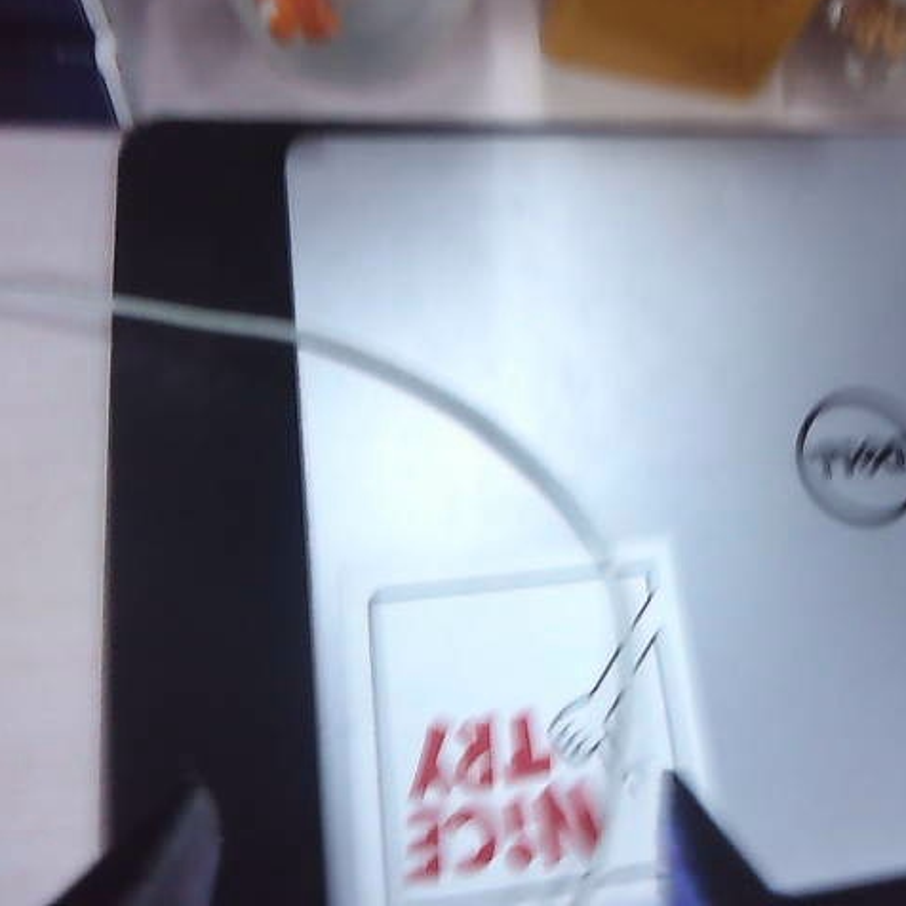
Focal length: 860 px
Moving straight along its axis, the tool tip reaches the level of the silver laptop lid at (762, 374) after 175 mm.
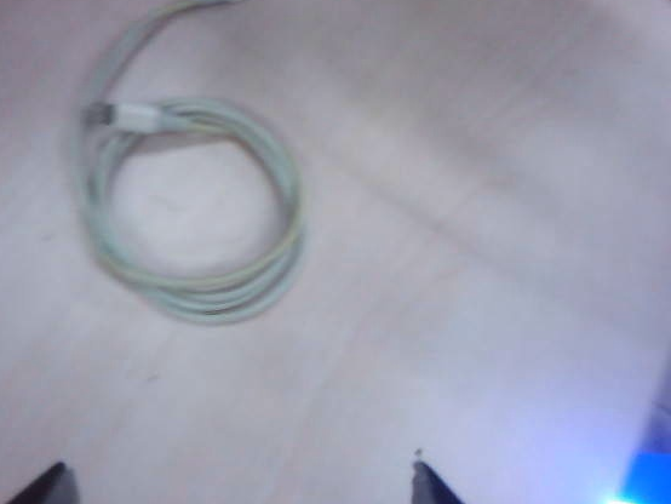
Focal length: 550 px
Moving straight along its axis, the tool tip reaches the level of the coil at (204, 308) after 97 mm.
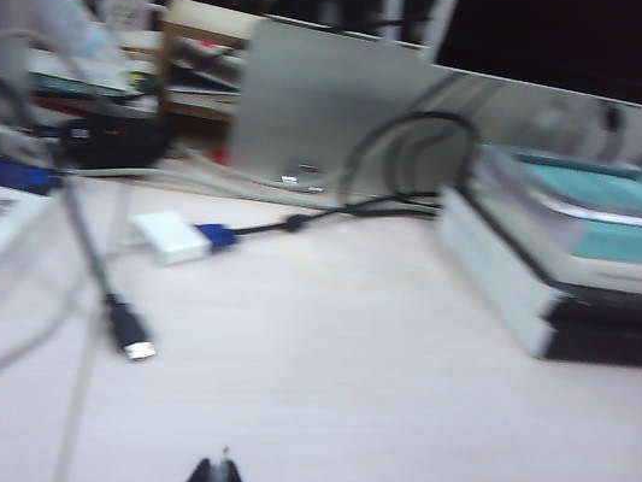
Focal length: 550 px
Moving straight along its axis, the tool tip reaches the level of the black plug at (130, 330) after 201 mm.
